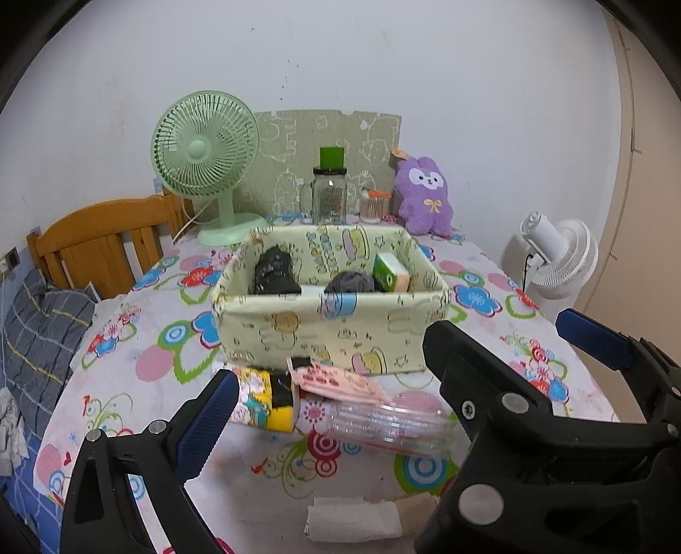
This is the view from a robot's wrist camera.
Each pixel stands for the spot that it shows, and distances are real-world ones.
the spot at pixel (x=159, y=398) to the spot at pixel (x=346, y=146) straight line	64.0 centimeters.
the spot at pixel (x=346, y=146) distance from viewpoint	57.8 centimeters.
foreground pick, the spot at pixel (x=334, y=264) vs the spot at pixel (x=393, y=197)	The spot at pixel (x=334, y=264).
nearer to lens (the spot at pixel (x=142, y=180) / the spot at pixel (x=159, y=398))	The spot at pixel (x=159, y=398).
